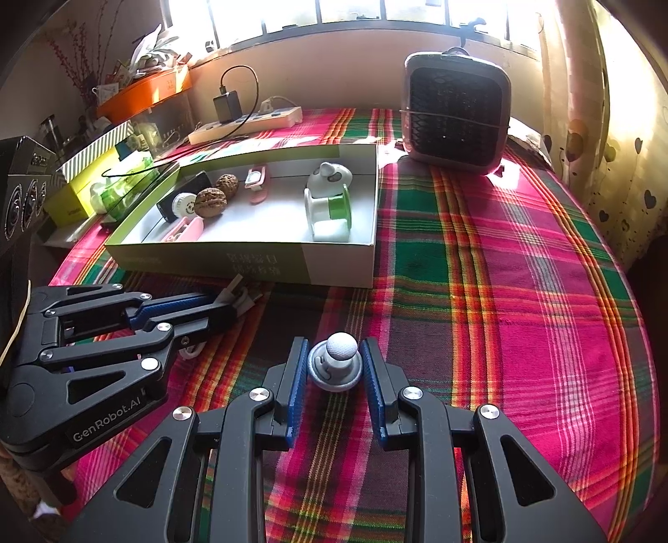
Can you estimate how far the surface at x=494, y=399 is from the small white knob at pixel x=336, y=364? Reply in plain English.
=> About 85 mm apart.
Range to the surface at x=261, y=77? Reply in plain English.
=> About 462 mm.
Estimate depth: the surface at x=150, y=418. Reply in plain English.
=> Approximately 109 mm.
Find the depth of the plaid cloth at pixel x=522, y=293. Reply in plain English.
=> Estimated at 138 mm.
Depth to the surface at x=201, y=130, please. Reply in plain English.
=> 442 mm from the camera.
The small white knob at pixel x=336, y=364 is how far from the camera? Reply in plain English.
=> Depth: 102 mm.
